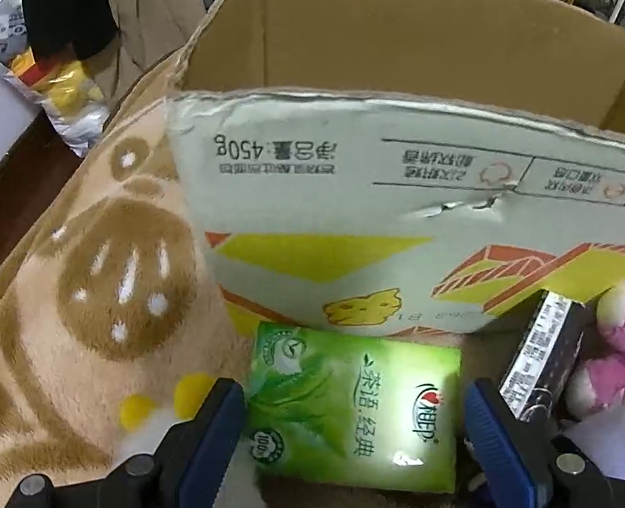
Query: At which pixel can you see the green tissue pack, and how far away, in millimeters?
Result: (x=354, y=417), 111 mm
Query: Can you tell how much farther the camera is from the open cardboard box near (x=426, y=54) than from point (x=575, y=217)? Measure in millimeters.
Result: 102 mm
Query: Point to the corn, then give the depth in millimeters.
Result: The camera can't see the corn from here.
